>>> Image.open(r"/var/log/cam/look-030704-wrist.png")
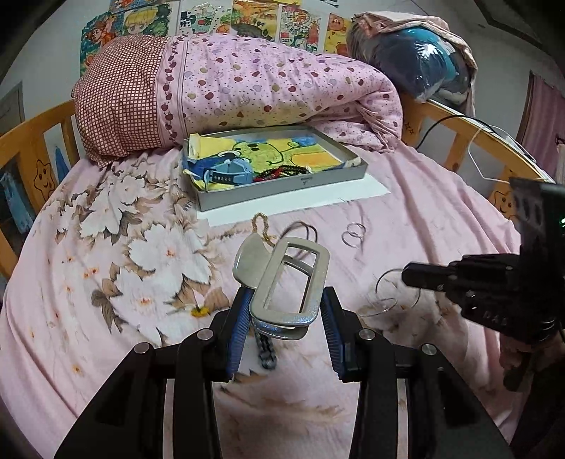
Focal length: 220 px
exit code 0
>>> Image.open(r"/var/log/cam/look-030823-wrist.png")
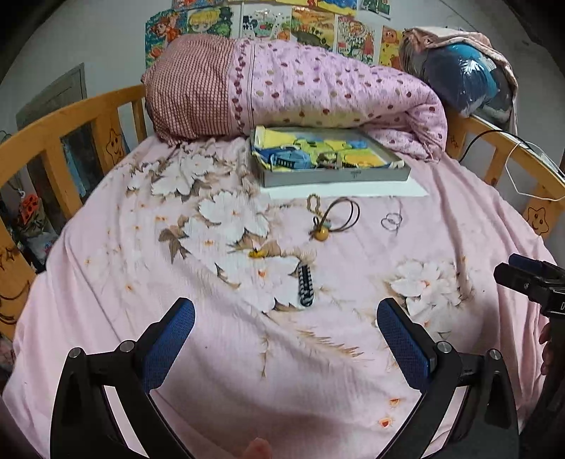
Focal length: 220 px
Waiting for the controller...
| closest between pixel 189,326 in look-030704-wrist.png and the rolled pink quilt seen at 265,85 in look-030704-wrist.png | pixel 189,326 in look-030704-wrist.png |
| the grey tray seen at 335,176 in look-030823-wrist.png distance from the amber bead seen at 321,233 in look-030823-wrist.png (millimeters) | 170 |
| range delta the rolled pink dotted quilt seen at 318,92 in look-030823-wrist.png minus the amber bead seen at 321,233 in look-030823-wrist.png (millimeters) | 176 |
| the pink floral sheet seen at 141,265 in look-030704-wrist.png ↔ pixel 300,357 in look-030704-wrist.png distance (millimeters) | 210 |
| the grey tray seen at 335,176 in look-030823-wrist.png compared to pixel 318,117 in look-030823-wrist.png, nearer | grey tray seen at 335,176 in look-030823-wrist.png |
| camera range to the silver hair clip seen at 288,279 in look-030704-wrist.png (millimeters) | 241 |
